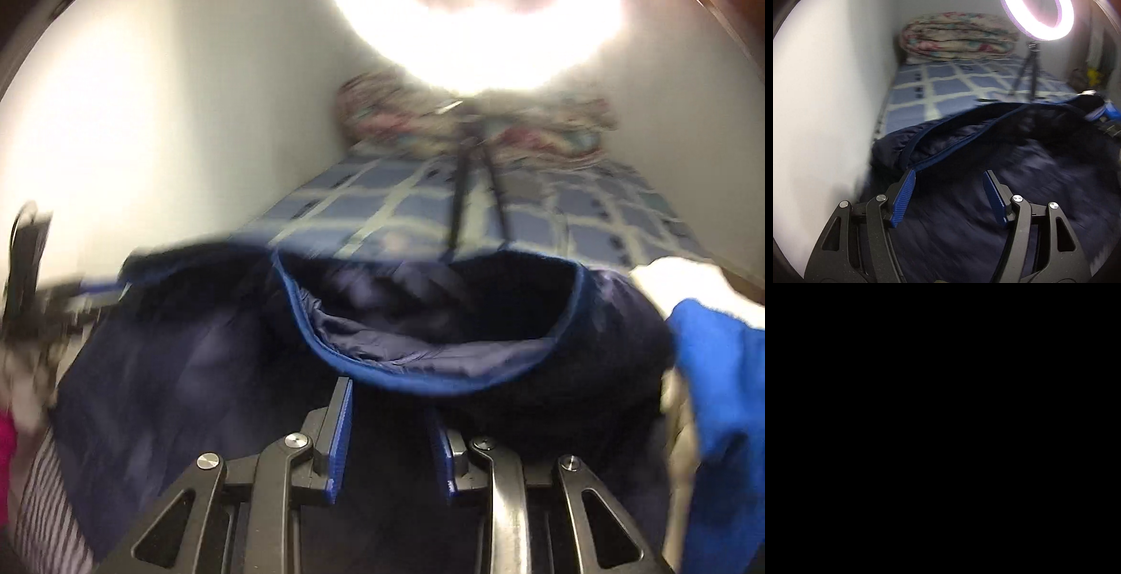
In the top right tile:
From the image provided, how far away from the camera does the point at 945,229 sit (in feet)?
0.432

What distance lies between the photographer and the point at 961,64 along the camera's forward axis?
63.8cm

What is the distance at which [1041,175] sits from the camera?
6.92 inches

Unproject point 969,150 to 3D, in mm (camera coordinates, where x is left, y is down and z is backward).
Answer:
(-35, 17, -209)

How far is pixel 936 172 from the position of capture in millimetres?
190

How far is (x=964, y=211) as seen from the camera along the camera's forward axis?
150 mm

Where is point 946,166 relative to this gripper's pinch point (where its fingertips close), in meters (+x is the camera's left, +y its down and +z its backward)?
(0.001, 0.005, -0.064)

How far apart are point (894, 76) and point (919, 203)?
0.622m

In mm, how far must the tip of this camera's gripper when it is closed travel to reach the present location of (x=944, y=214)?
60

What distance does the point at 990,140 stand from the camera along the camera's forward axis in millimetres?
219

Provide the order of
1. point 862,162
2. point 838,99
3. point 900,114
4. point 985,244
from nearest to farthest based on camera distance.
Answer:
point 985,244 < point 838,99 < point 862,162 < point 900,114

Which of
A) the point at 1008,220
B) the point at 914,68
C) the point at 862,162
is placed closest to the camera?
the point at 1008,220

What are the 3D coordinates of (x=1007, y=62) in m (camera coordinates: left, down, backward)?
(-0.394, -0.510, -0.722)

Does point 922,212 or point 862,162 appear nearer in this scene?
point 922,212

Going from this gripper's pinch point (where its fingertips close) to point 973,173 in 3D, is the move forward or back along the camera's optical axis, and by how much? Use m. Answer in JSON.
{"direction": "forward", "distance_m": 0.061}

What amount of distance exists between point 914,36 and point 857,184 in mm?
703

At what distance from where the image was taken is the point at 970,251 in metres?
0.111

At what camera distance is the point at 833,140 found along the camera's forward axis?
0.548 ft

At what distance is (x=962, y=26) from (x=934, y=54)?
0.231 meters

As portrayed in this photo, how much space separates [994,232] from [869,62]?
496mm

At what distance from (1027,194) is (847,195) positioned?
29.7cm

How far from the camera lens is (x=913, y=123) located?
13.01 inches

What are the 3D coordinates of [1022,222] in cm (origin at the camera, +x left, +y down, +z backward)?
(-3.7, 4.1, -5.0)

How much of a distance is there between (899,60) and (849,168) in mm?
724

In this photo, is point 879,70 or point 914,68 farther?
point 914,68

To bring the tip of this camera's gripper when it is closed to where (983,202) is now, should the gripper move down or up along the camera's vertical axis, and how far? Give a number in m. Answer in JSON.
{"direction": "down", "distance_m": 0.047}

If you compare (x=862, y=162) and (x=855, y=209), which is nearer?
(x=855, y=209)
